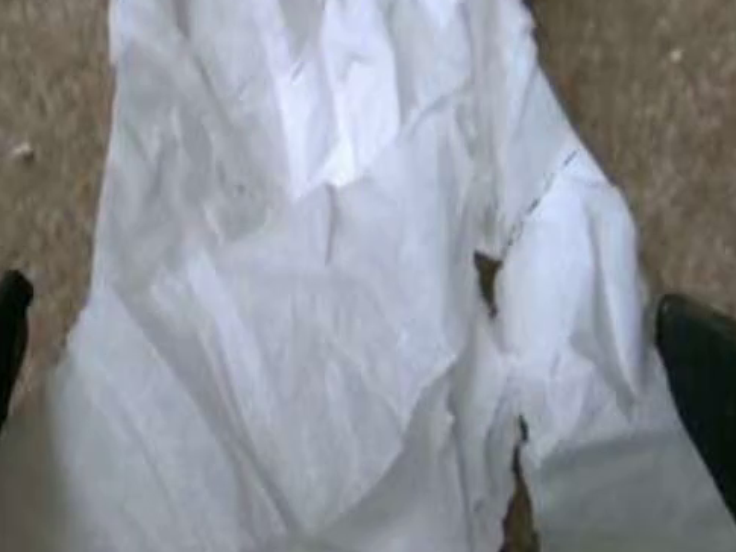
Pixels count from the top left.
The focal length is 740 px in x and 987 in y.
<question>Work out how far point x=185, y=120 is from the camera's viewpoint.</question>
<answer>Roughly 12.4 centimeters.</answer>
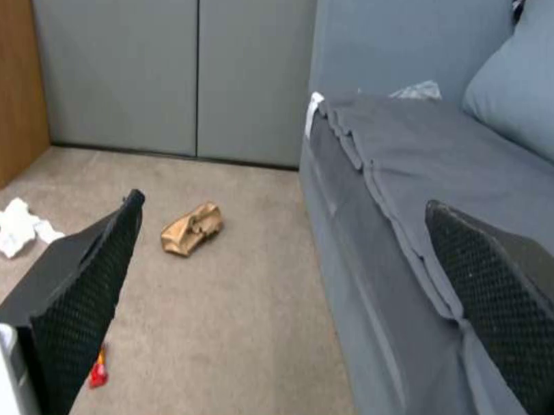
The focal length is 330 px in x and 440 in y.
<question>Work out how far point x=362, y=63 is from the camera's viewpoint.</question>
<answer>Roughly 103.2 centimeters.</answer>
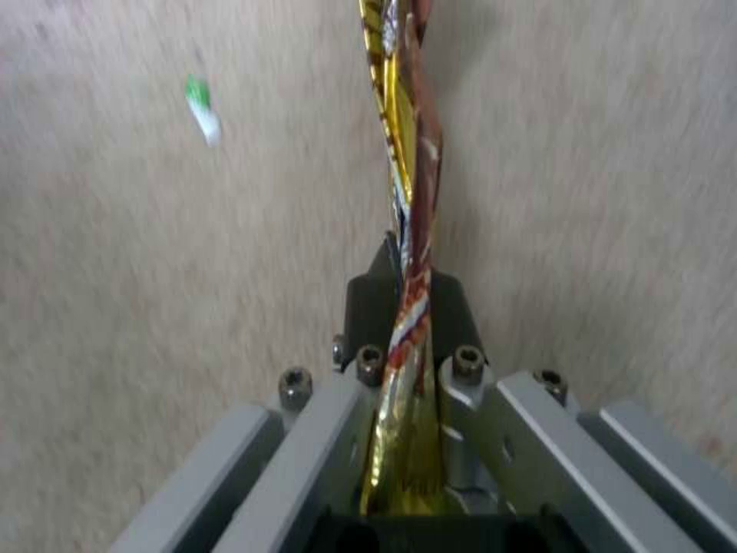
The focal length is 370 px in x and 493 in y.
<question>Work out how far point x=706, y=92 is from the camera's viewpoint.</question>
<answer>Roughly 13.1 centimeters.</answer>
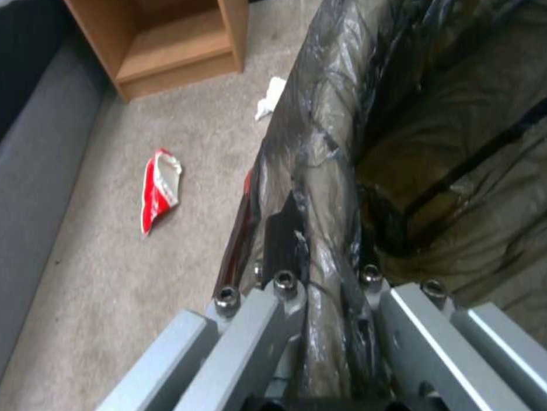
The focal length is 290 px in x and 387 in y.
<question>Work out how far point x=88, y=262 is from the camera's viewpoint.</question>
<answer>Roughly 66.2 centimeters.</answer>
